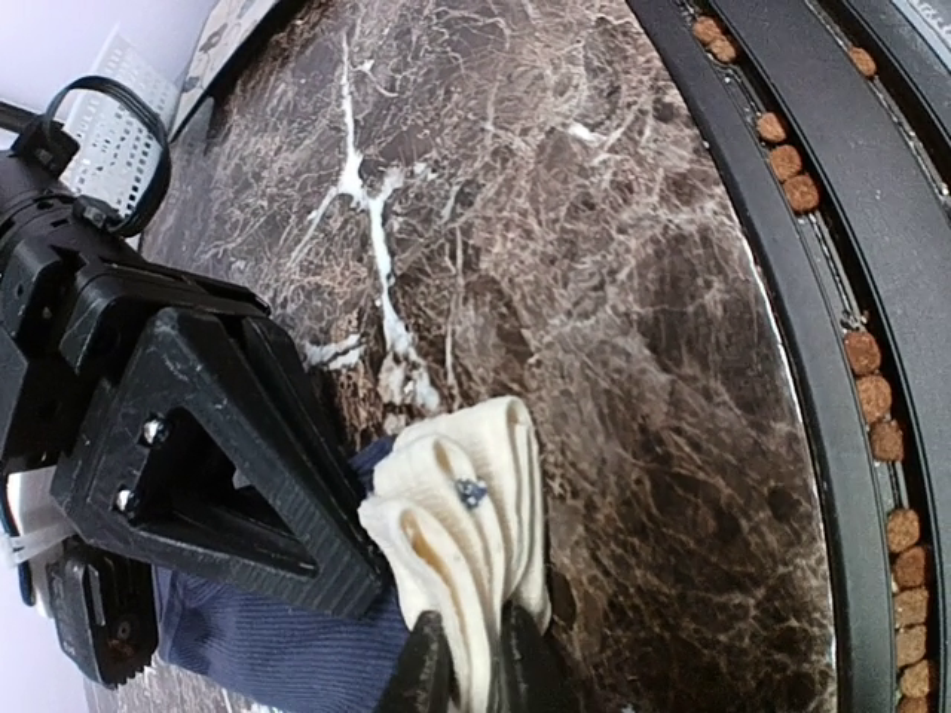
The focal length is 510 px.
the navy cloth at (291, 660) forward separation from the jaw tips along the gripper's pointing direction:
0.018 meters
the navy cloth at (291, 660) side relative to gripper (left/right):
left
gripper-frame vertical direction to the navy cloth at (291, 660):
down
